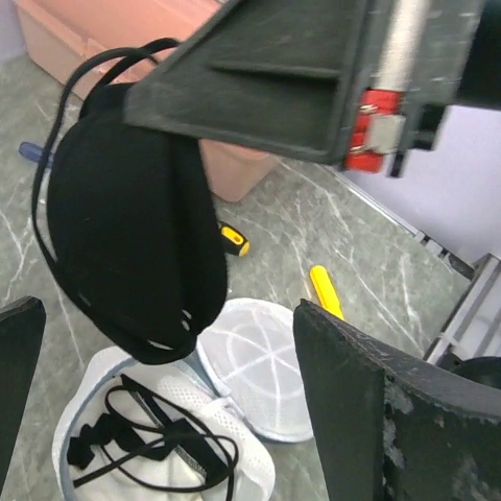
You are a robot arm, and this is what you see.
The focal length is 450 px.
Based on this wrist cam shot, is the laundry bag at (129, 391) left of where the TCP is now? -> yes
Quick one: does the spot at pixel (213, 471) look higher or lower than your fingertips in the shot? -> In the shot, the spot at pixel (213, 471) appears lower than the fingertips.
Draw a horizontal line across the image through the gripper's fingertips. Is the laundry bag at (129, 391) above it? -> No.
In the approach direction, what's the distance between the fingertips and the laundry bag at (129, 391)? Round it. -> 8 centimeters in the pointing direction.
